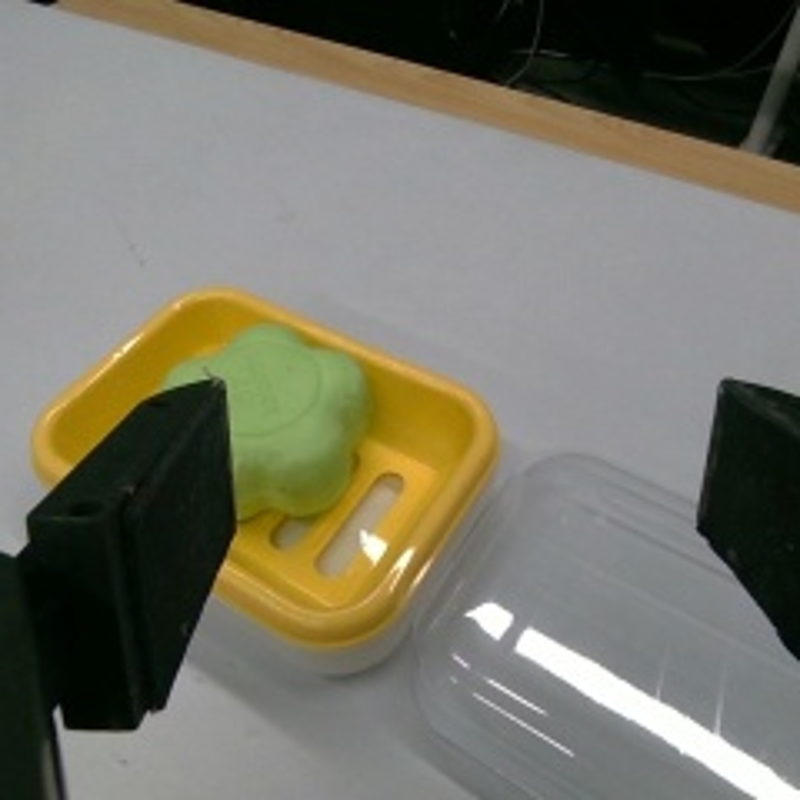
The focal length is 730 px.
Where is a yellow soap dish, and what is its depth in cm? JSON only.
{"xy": [458, 421], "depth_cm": 22.8}
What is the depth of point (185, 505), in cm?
8.0
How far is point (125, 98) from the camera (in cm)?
43.0
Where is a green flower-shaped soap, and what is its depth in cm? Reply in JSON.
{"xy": [285, 415], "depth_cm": 21.0}
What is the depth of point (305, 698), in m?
0.203
